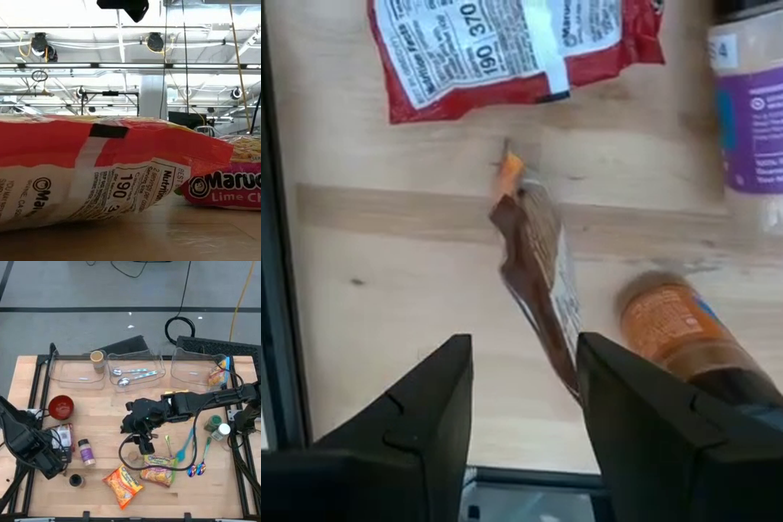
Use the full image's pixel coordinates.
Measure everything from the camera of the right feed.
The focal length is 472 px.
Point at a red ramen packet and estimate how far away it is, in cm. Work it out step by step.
Position in the image: (509, 52)
Endpoints: (382, 62), (663, 62)
Span in the image = 663 - 382 = 281 px
Real span: about 11.5 cm
Distance from the camera = focal length * real span / span in the image = 472 * 11.5 / 281 = 19.3 cm
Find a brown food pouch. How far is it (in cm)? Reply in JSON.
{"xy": [535, 276], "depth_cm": 13.6}
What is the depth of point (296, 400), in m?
0.293
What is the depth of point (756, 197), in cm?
19.6
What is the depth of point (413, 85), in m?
0.191
